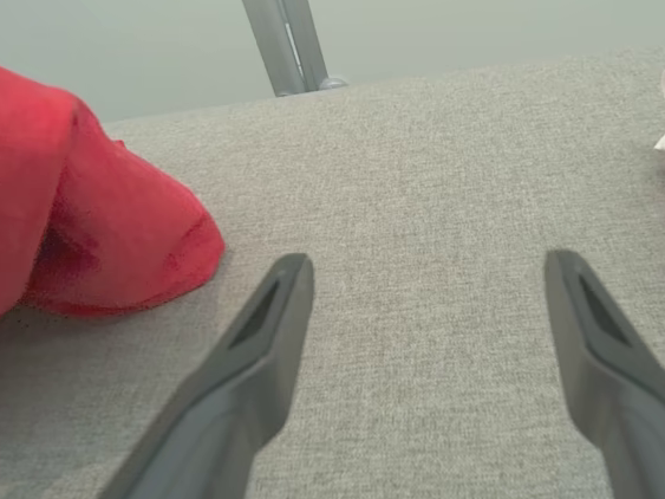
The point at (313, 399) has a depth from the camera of 0.200 m.
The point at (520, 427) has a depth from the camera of 0.175 m.
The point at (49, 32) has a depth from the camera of 0.725 m.
